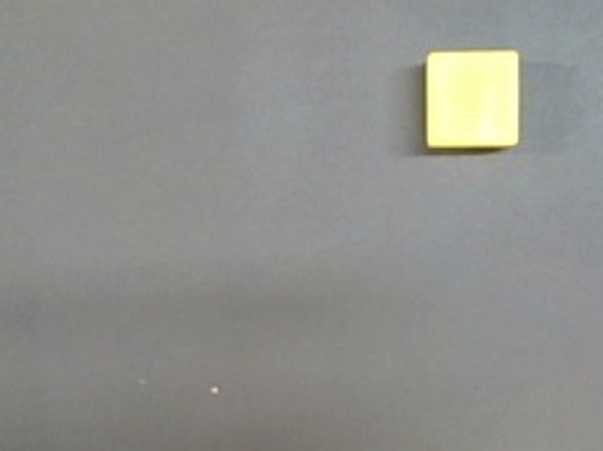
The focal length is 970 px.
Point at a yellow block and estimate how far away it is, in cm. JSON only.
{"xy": [471, 88], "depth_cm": 52.6}
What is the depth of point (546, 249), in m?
0.578
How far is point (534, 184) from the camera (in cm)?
57.1
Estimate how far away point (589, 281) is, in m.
0.580
